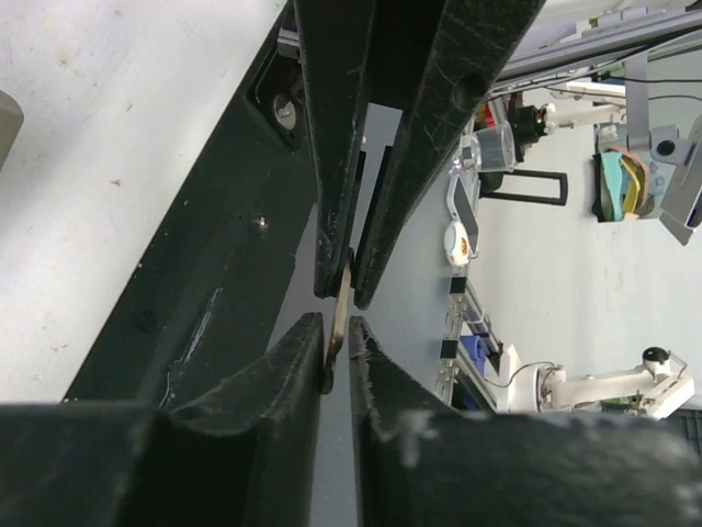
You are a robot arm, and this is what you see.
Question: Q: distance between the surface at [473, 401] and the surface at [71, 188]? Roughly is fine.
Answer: 745 mm

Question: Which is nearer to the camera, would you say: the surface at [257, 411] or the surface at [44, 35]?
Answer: The surface at [257, 411]

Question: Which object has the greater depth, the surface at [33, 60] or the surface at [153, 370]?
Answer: The surface at [153, 370]

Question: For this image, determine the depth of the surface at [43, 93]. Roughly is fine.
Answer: 253 mm

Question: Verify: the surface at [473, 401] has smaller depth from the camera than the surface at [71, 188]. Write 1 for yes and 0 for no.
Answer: 0

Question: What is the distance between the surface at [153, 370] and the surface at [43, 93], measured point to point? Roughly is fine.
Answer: 169 mm

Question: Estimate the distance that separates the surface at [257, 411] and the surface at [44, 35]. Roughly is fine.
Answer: 277 mm

